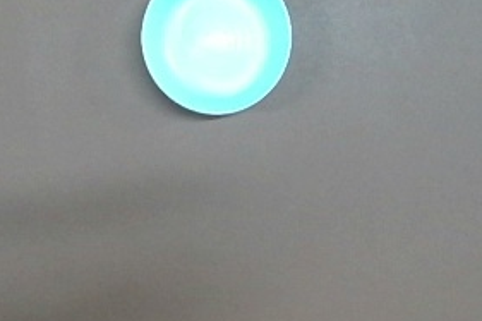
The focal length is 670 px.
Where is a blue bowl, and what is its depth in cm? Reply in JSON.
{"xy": [216, 40], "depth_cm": 55.8}
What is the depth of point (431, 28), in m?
0.567
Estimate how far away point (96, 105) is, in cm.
57.4
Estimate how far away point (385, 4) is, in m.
0.563
